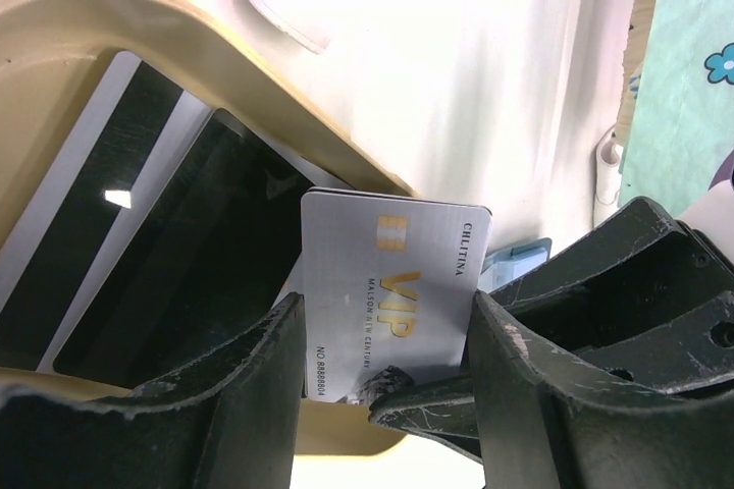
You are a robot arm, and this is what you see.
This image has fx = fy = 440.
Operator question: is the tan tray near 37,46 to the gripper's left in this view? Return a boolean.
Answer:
true
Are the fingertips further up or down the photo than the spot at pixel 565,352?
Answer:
In the photo, the fingertips appear further up.
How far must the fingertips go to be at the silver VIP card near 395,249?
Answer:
approx 2.5 cm
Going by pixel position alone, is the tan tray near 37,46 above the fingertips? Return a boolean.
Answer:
True.
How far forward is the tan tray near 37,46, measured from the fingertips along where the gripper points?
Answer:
Something like 2.3 cm.
